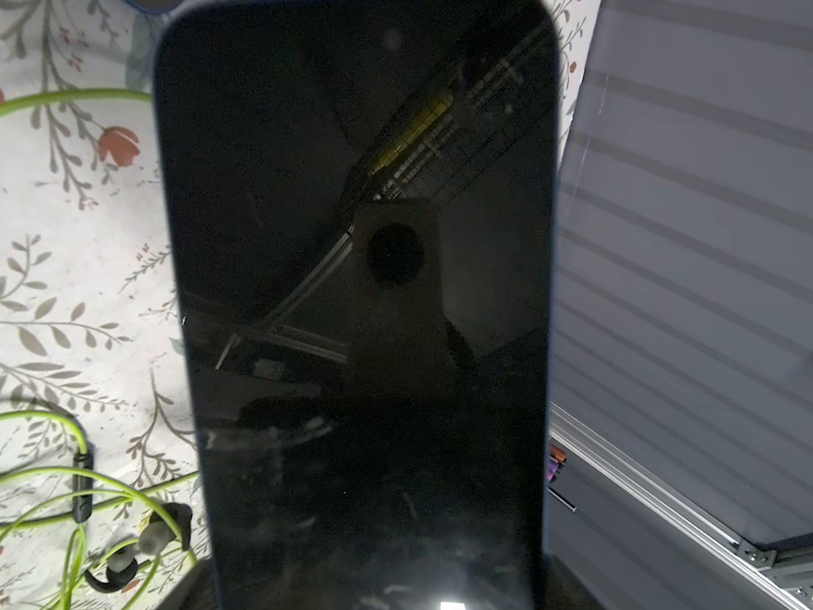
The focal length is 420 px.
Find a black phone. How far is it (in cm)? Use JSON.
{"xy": [355, 115], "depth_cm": 6.9}
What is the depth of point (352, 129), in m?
0.070
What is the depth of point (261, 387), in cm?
7.9
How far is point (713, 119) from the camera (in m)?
0.340
